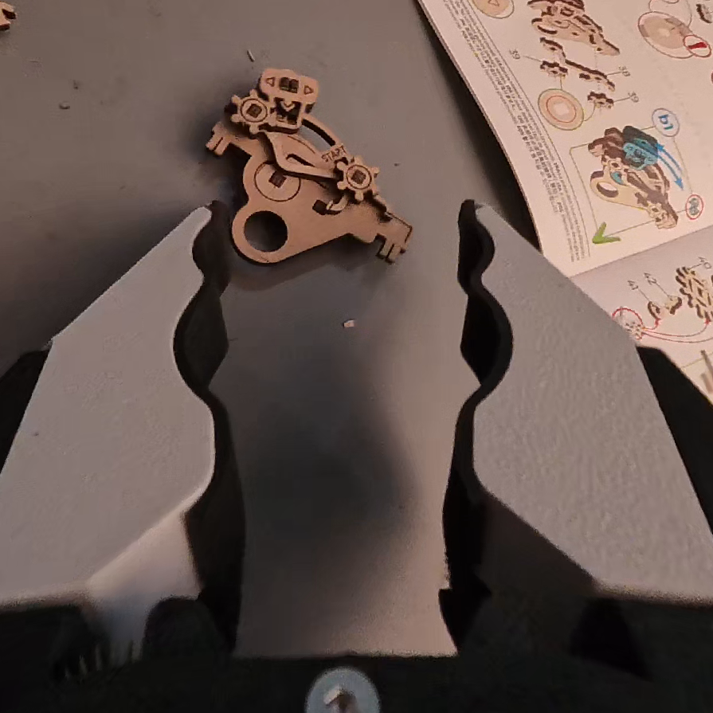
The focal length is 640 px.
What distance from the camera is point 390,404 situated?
0.157 meters

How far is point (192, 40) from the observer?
160mm

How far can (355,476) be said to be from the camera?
15.2 cm

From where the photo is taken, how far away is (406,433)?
6.19 inches

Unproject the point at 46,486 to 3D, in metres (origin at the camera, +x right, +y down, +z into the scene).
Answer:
(-0.035, 0.014, 0.075)

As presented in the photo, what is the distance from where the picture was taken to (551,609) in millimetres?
71

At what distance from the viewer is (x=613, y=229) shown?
0.185 meters

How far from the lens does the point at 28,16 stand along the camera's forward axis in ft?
0.485

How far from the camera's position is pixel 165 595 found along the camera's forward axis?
0.074 metres

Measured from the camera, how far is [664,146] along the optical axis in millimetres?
192
